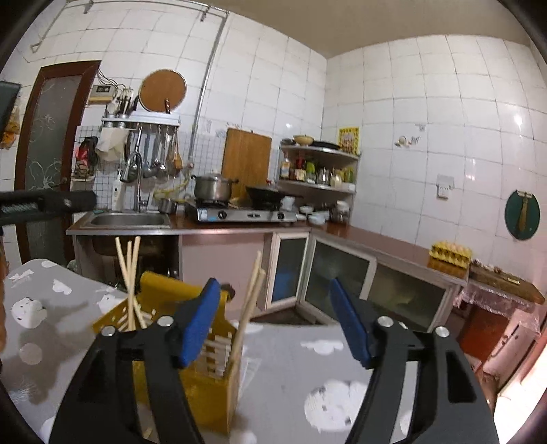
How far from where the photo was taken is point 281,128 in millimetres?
1842

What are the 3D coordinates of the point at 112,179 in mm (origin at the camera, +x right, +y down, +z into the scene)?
(-1130, -316, 1129)

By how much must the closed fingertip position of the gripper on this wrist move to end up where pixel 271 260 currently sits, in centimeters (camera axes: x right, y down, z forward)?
(-1.7, 20.1, 123.8)

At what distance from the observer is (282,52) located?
1.622 metres

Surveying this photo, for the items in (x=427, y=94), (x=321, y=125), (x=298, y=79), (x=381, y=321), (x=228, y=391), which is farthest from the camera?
(x=321, y=125)

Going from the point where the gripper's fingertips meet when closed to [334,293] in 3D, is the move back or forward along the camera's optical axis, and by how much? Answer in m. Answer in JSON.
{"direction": "back", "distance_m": 0.023}

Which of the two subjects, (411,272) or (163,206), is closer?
(411,272)

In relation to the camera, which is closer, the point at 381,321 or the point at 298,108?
the point at 381,321

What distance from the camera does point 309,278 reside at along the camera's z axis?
1.539 meters

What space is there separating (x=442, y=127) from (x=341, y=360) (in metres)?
1.730

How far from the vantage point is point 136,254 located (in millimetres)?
208

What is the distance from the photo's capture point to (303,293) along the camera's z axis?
1570mm

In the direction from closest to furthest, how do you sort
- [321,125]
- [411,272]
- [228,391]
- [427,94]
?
1. [228,391]
2. [411,272]
3. [427,94]
4. [321,125]

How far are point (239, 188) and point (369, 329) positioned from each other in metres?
1.640

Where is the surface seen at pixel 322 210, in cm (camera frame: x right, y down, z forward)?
(46.7, -13.3, 199.6)

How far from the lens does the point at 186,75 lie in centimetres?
122.9

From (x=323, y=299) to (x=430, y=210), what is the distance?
3.486 ft

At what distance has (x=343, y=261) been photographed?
4.262 ft

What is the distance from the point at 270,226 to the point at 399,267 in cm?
81.2

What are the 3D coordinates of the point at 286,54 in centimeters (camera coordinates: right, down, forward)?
(12.3, -175.2, 165.3)

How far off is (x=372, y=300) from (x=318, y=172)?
1.182 m

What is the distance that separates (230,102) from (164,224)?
1130 millimetres

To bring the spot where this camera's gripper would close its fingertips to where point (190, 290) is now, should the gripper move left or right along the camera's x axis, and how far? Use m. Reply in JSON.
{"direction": "left", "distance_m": 0.089}

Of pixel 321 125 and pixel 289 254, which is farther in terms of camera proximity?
pixel 321 125

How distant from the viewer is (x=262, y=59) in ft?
5.039

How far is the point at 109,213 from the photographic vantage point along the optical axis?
3.378 ft

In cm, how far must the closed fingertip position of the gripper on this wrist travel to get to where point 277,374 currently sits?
23.4
